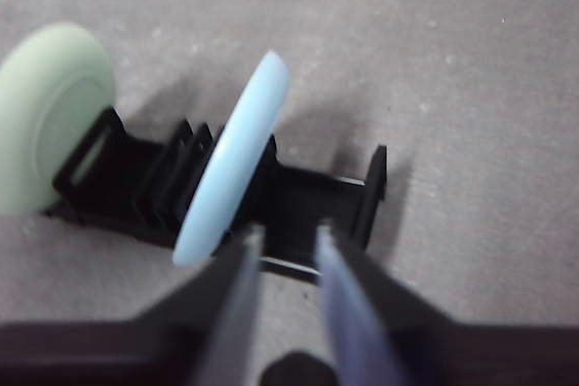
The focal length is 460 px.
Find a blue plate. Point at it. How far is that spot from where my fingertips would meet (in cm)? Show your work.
Where the fingertips would meet: at (291, 233), depth ≈ 13.4 cm
Blue plate: at (232, 167), depth ≈ 31.3 cm
Ahead = object depth − fingertip depth = 31.3 − 13.4 = 17.9 cm
Right of the fingertips ≈ -4.0 cm
Down from the fingertips ≈ -1.0 cm
Distance = √(ahead² + right² + down²) = √(17.9² + (-4.0)² + (-1.0)²) = 18.4 cm
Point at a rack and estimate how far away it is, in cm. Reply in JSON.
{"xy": [336, 197], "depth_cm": 47.3}
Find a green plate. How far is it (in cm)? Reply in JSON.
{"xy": [37, 129], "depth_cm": 40.6}
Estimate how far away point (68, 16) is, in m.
0.759
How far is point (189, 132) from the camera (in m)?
0.490
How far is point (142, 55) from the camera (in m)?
0.670
